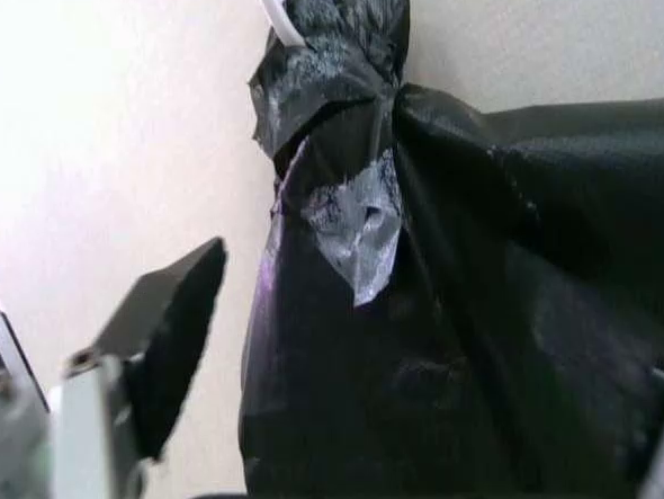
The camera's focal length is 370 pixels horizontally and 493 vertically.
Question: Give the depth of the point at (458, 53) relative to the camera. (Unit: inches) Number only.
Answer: 6.1

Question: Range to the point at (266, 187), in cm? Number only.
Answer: 22.5

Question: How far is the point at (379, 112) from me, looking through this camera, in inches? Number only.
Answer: 4.1

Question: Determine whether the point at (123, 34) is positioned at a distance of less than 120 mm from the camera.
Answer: No

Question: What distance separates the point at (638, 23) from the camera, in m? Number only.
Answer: 0.125

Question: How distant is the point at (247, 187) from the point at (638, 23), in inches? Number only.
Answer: 7.6

